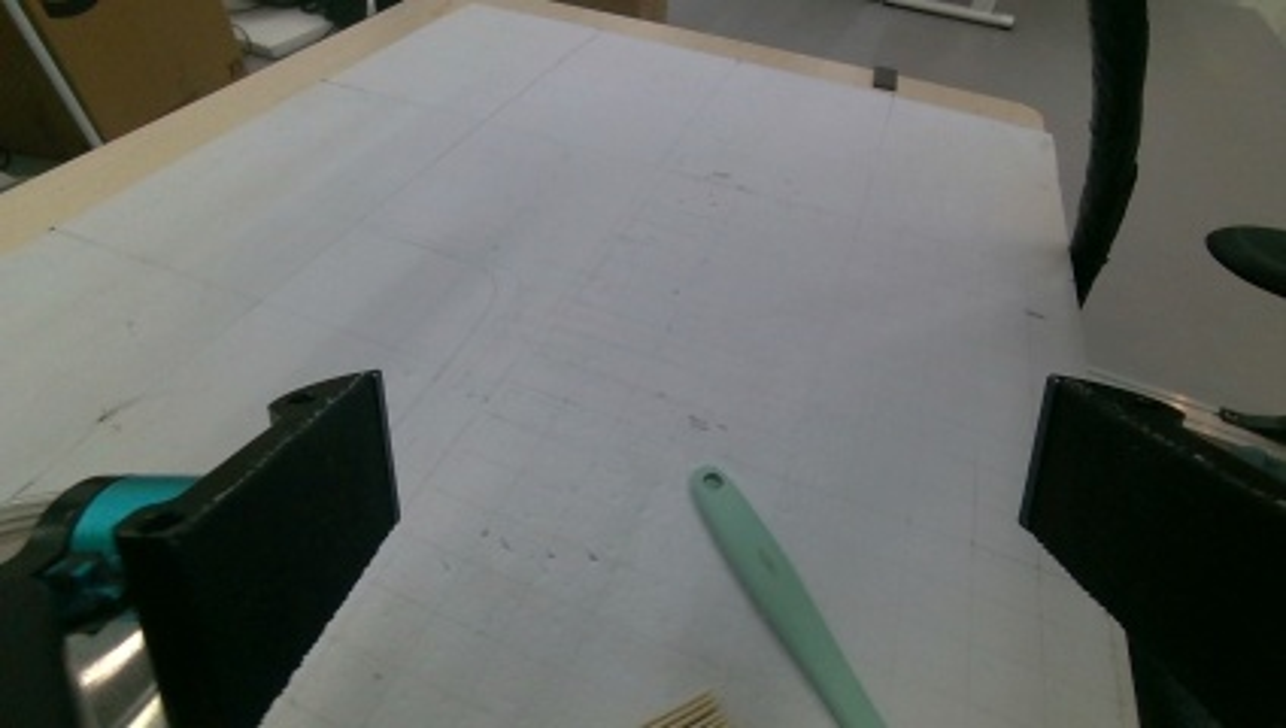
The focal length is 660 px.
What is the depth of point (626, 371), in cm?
29.5
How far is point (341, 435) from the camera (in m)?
0.081
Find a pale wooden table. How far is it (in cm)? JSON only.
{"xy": [95, 183], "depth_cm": 36.7}
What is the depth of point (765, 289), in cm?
34.1
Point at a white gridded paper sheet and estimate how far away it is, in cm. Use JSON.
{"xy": [608, 256], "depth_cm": 35.1}
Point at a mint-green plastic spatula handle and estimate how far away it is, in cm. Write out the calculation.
Location: (774, 586)
Edges: (761, 618), (804, 589)
Span in pixels = sqrt((804 - 761)**2 + (618 - 589)**2) = 52 px
Physical span ~ 1.8 cm
Depth = focal length * physical span / span in pixels = 660 * 1.8 / 52 = 22.8 cm
